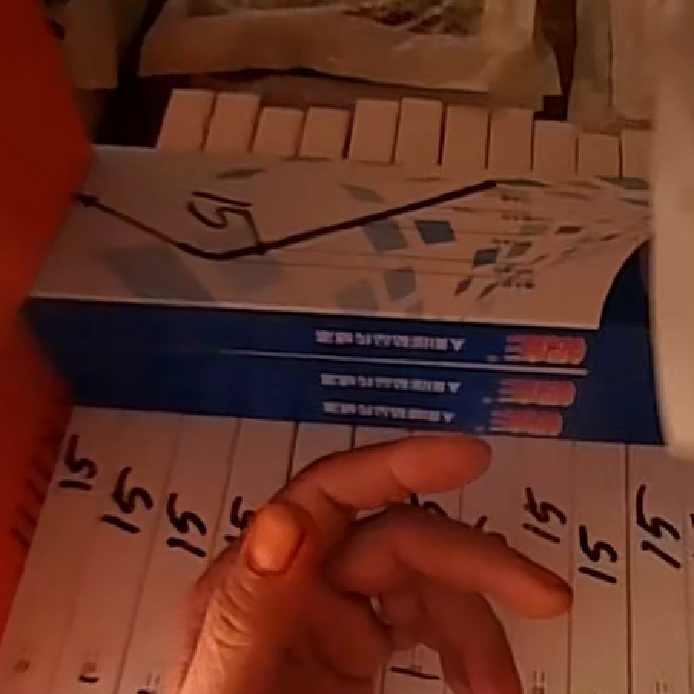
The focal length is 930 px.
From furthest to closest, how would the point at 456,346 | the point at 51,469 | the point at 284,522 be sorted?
the point at 51,469, the point at 456,346, the point at 284,522

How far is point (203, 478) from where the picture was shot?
349 mm

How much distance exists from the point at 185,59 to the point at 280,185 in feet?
0.64

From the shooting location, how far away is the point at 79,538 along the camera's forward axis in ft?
1.10

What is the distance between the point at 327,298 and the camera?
306mm

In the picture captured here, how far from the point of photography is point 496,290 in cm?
30.7

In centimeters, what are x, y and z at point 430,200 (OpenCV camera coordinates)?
(3.0, -5.1, 33.6)

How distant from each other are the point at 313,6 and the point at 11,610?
1.045ft

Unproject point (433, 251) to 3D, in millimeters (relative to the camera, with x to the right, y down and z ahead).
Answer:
(30, -32, 319)

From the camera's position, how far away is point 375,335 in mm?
310

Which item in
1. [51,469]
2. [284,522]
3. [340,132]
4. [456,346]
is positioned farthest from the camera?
[340,132]

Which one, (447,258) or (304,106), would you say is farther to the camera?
(304,106)

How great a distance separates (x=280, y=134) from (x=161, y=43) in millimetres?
94

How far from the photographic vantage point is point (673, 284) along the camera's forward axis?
0.18m

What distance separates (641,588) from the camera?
31.2cm

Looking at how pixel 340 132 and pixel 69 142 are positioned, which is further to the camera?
pixel 340 132

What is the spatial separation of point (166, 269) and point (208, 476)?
8.1 centimetres

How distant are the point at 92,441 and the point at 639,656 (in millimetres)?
213

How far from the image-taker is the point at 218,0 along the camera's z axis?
52.0cm

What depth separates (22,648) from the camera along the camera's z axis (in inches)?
12.23

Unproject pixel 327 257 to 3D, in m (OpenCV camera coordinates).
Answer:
(-0.006, -0.029, 0.318)

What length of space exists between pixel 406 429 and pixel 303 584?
153 millimetres

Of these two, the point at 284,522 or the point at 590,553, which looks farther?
the point at 590,553
